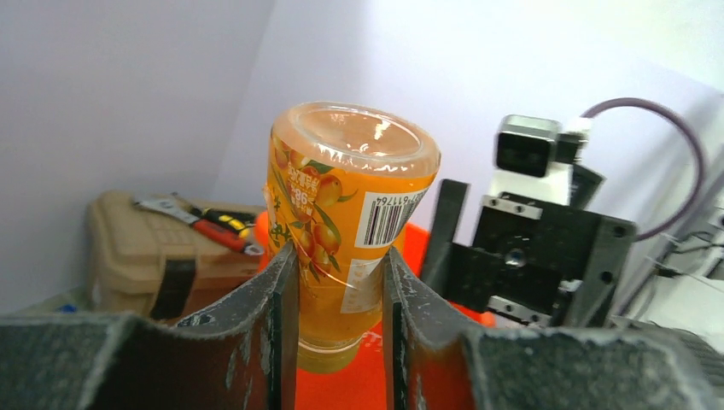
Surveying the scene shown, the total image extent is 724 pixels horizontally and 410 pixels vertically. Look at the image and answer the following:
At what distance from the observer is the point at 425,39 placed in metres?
0.81

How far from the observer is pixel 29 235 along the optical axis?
1.928 ft

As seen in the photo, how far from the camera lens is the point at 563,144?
267mm

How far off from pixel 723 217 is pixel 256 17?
1.02 m

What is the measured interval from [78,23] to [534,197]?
651 mm

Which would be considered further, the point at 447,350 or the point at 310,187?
the point at 310,187

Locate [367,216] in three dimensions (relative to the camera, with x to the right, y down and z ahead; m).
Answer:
(0.002, 0.003, 0.117)

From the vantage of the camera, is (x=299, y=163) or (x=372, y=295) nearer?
(x=299, y=163)

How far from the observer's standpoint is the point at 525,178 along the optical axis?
29.3cm

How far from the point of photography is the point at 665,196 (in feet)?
2.47

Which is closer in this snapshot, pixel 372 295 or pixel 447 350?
pixel 447 350

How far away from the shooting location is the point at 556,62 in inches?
29.78

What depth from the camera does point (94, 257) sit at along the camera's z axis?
615mm

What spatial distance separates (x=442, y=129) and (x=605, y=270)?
0.64 metres

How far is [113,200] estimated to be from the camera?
25.49 inches

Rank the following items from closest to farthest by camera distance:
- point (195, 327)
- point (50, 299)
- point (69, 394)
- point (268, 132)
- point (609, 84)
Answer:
point (69, 394) → point (195, 327) → point (50, 299) → point (609, 84) → point (268, 132)

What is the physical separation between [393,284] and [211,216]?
67.3 cm

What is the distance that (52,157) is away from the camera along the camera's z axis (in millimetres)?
572

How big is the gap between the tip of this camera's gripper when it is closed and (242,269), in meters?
0.57

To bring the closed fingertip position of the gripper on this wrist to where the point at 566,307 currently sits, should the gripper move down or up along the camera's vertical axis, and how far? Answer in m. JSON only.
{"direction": "down", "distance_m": 0.047}

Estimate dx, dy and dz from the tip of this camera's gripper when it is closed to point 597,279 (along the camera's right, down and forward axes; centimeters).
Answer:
(15.8, 2.9, 8.5)

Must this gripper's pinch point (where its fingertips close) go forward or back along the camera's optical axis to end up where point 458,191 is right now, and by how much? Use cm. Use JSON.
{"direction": "forward", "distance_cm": 14.4}

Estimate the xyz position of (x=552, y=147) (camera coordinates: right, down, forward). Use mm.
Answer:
(138, -43, 264)

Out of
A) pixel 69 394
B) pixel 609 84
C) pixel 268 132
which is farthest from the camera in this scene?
pixel 268 132

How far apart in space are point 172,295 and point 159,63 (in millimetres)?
424

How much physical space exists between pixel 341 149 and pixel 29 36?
0.60m

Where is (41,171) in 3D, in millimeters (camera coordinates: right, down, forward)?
(-495, -56, 564)
